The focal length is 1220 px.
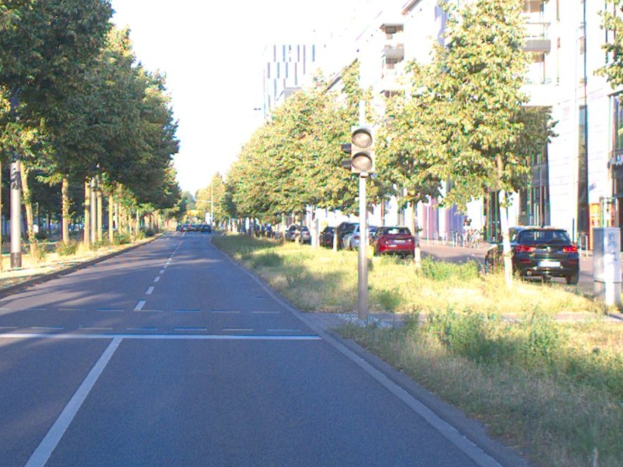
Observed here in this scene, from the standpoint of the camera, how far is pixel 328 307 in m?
22.7

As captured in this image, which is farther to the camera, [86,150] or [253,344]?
[86,150]

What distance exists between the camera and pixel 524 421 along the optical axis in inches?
358

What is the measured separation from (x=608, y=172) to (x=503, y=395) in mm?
50080

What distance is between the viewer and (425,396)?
1080cm

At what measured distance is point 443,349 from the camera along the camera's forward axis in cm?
1458

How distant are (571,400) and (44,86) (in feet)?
89.6

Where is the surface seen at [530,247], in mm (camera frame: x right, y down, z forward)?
(5396, 341, 30827)

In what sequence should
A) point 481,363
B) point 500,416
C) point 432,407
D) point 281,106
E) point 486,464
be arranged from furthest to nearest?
point 281,106, point 481,363, point 432,407, point 500,416, point 486,464

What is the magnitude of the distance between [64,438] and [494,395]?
3.76 metres

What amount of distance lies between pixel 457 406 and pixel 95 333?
8.57 metres

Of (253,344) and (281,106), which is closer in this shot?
(253,344)

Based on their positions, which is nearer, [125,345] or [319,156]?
[125,345]

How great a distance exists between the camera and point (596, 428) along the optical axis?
338 inches

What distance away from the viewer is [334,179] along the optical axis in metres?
45.8

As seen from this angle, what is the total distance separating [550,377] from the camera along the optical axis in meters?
11.7

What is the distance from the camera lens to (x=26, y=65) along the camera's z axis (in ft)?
105

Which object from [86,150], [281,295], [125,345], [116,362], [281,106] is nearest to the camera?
[116,362]

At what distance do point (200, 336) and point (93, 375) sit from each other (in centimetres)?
486

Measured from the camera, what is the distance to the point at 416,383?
1177 centimetres

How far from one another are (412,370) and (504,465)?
14.9 ft

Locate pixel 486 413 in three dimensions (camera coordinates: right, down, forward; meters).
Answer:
(1.36, 1.34, 9.69)

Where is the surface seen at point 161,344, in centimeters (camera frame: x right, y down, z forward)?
(-196, 139, 1590)
